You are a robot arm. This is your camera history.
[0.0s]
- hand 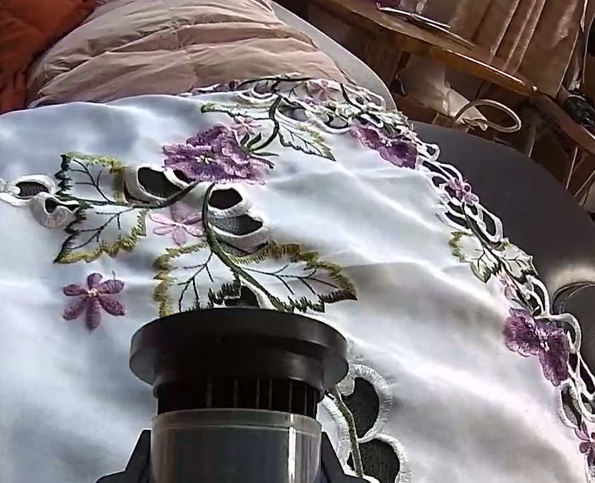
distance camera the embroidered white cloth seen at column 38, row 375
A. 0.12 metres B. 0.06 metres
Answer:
A
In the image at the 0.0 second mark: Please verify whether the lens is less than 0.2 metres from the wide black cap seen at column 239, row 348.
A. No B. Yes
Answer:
B
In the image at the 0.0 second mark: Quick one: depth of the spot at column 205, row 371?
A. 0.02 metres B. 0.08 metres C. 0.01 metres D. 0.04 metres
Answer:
B
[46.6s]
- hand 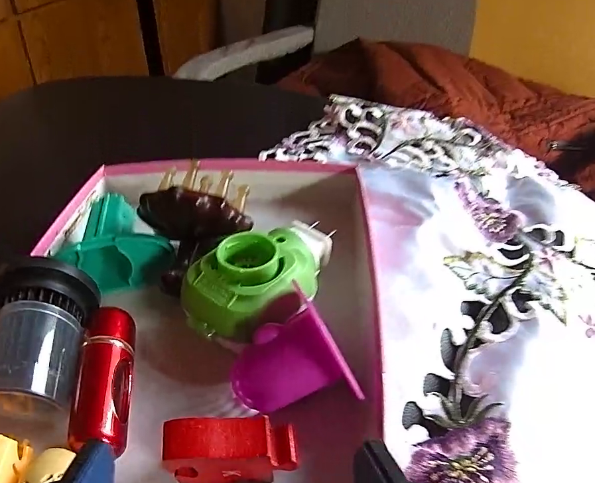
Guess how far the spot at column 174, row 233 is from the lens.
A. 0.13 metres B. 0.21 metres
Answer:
B
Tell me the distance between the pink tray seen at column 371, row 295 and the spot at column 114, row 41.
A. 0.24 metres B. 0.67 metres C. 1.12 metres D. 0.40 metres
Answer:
C
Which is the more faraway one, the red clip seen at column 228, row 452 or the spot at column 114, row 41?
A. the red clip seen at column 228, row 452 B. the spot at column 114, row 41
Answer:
B
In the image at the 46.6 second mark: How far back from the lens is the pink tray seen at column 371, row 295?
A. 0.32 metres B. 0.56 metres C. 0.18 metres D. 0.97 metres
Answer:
C
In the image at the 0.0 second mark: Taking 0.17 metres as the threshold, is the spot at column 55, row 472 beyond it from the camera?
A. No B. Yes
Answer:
A
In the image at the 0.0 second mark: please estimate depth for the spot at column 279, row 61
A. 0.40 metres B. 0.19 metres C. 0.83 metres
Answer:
A
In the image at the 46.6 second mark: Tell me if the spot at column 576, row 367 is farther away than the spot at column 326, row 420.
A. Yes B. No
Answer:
A
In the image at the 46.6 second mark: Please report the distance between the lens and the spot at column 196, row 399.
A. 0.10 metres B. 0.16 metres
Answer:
B
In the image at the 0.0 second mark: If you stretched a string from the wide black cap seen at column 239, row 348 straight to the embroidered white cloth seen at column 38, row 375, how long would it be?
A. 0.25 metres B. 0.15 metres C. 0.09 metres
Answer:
C
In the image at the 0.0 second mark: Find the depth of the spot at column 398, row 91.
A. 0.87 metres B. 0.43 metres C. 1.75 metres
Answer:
A
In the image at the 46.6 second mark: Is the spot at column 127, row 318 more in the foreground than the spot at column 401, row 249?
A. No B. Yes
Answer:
B
